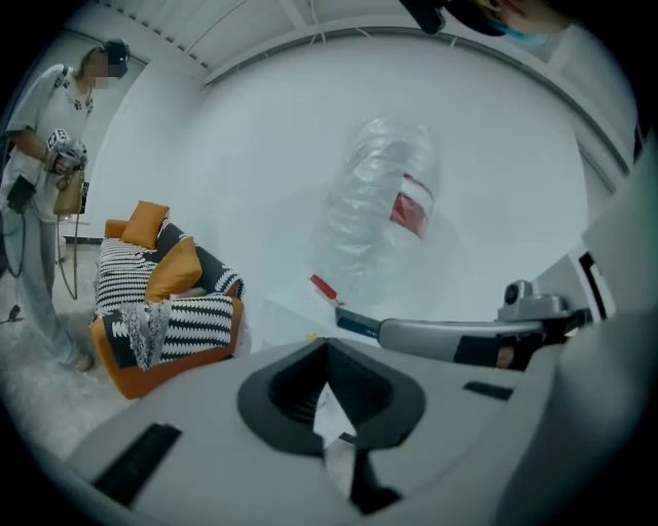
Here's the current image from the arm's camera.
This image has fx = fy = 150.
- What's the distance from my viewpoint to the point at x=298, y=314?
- Estimated at 0.284 m.
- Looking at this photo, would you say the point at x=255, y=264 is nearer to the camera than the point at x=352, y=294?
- Nope.
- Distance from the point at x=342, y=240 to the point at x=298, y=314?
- ~0.166 m
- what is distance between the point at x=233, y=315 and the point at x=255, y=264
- Approximately 0.288 m.
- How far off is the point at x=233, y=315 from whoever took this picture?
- Its depth is about 0.692 m.
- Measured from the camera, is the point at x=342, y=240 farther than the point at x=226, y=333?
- Nope.
